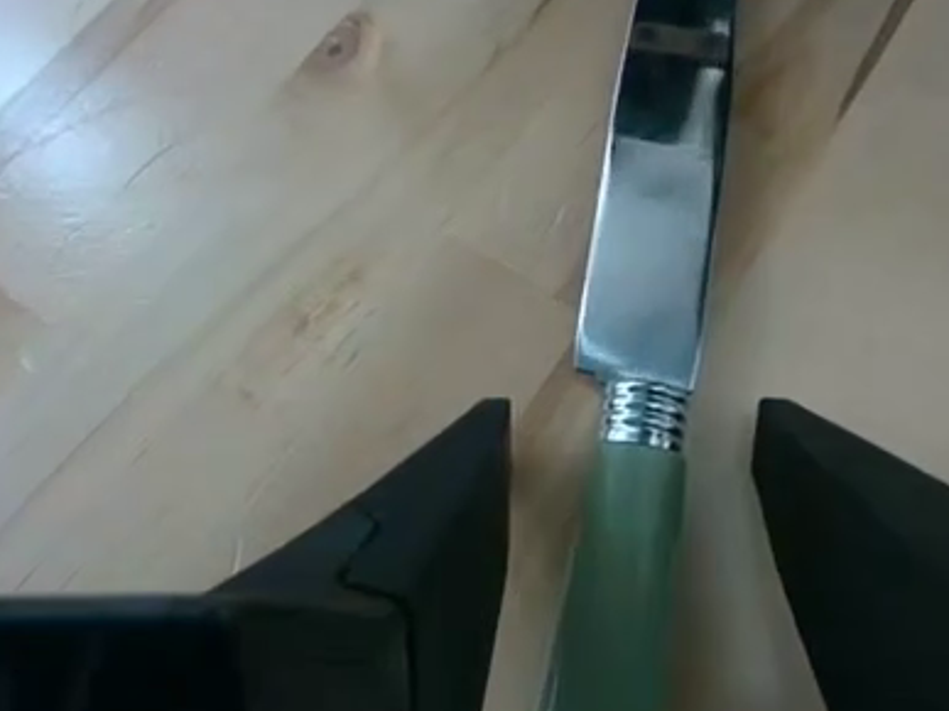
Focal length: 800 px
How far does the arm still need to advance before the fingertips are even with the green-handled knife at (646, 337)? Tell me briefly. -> Approximately 0.6 cm.
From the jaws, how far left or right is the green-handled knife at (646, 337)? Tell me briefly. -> Roughly 0.1 cm right.
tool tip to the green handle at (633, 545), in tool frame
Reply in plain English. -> 0.2 cm left, 0.8 cm down and 1.4 cm back to reach the green handle at (633, 545).
